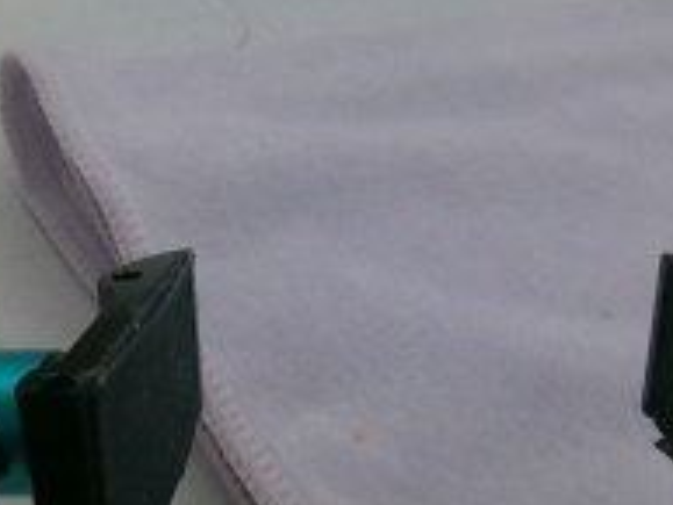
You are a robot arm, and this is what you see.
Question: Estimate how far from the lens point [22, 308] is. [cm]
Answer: Roughly 15.0 centimeters from the viewpoint.

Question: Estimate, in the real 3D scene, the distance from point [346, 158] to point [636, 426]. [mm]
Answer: It's about 92 millimeters.

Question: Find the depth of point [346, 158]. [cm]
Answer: Depth: 19.1 centimeters.

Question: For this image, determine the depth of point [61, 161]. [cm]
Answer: That's 16.2 centimeters.

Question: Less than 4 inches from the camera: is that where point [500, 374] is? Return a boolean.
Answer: False

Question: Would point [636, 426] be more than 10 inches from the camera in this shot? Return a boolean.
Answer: False

